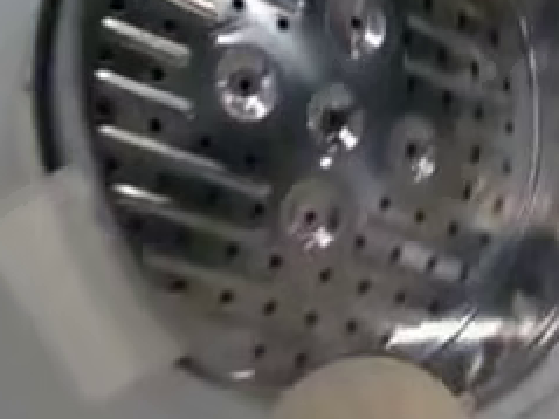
What's the camera's distance to the perforated tray located at <330, 125>? (in cm) Roughly 40.9 cm.
Depth reading at the point at <337, 169>? (in cm) About 41.0 cm from the camera.
Camera-to-point at <12, 371> range? (in cm) Maybe 48.6 cm.
How far does the point at <511, 66> lie from the point of view of this shot? (in cm) Maybe 45.8 cm.
